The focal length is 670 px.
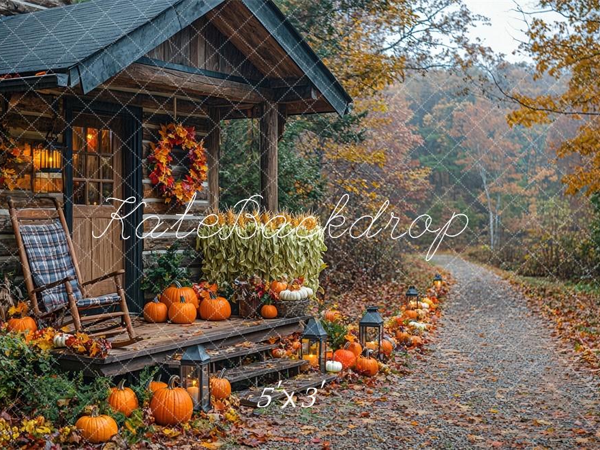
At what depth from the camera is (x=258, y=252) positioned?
7794 mm

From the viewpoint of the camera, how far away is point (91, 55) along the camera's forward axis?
5.56m

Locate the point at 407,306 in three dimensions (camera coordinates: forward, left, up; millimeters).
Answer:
(10930, -1734, -1317)

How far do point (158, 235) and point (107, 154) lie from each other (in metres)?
1.16

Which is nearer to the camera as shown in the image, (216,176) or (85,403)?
(85,403)

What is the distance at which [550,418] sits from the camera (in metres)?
5.33

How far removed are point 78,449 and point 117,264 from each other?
135 inches

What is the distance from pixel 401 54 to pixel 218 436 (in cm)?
1091

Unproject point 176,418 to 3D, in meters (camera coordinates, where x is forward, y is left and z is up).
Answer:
(4.89, 0.89, -1.41)

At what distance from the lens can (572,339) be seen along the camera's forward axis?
28.7 feet

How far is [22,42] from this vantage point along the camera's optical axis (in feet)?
21.4

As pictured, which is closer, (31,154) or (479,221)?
(31,154)

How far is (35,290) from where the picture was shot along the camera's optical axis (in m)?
5.76

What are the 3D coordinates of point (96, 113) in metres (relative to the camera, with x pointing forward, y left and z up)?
(7.21, 2.19, 1.20)

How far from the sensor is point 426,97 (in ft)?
111

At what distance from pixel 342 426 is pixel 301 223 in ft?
11.0

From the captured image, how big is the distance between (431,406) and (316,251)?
288cm

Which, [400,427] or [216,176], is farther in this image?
[216,176]

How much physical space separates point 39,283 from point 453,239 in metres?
25.9

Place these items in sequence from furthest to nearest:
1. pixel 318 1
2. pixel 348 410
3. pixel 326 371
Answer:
pixel 318 1, pixel 326 371, pixel 348 410

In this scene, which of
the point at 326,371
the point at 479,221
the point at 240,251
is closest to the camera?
the point at 326,371

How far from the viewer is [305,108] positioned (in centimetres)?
876

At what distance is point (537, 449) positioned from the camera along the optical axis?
452 centimetres
